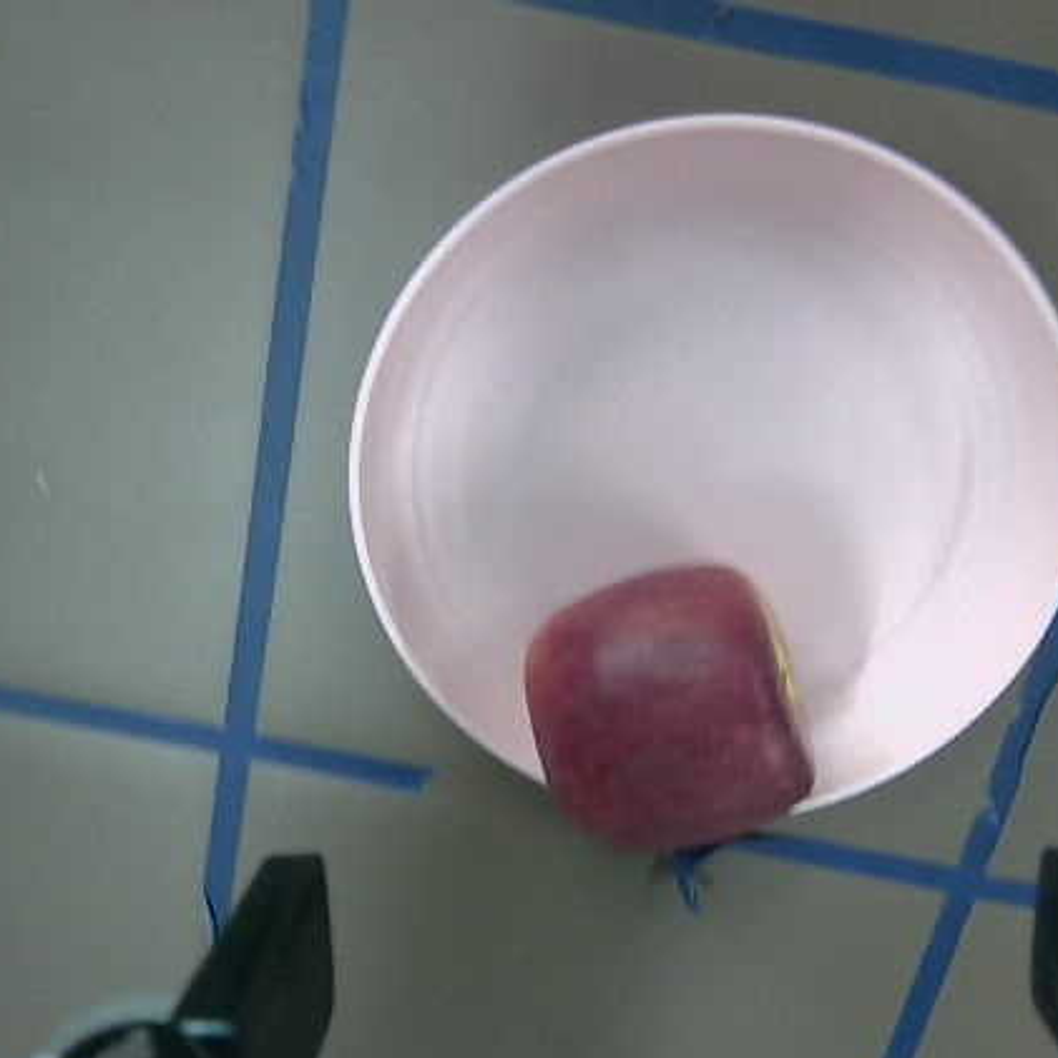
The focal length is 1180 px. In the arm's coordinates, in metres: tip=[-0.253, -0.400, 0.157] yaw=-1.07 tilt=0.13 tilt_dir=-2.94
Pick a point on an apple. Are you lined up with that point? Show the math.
Apple: pixel (664, 704)
Going straight down, the gripper lands at: (672, 510)
Error right in the image ≈ -0.002 m
Error up in the image ≈ -0.033 m
Image right, in the arm's axes = (cos(yaw), sin(yaw)) = (cos(-1.07), sin(-1.07)) = (0.480, -0.877)
Image up, in the arm's axes = (-sin(yaw), cos(yaw)) = (0.877, 0.480)
Move = error right · image right + error up · image up = -0.002 · (0.480, -0.877) + (-0.033) · (0.877, 0.480) = (-0.030, -0.014) m
New position = tip + move = (-0.253, -0.400) + (-0.030, -0.014) = (-0.283, -0.414) m
Distance to move = √((-0.030)² + (-0.014)²) = 0.033 m
Lined up (within 0.02 m)? 0.033 ≥ 0.02, so no
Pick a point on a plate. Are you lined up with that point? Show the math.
Plate: pixel (737, 340)
Going straight down, the gripper lands at: (672, 510)
Error right in the image ≈ 0.018 m
Error up in the image ≈ 0.048 m
Image right, in the arm's axes = (cos(yaw), sin(yaw)) = (cos(-1.07), sin(-1.07)) = (0.480, -0.877)
Image up, in the arm's axes = (-sin(yaw), cos(yaw)) = (0.877, 0.480)
Move = error right · image right + error up · image up = 0.018 · (0.480, -0.877) + 0.048 · (0.877, 0.480) = (0.051, 0.007) m
New position = tip + move = (-0.253, -0.400) + (0.051, 0.007) = (-0.202, -0.393) m
Distance to move = √(0.051² + 0.007²) = 0.051 m
Lined up (within 0.02 m)? 0.051 ≥ 0.02, so no
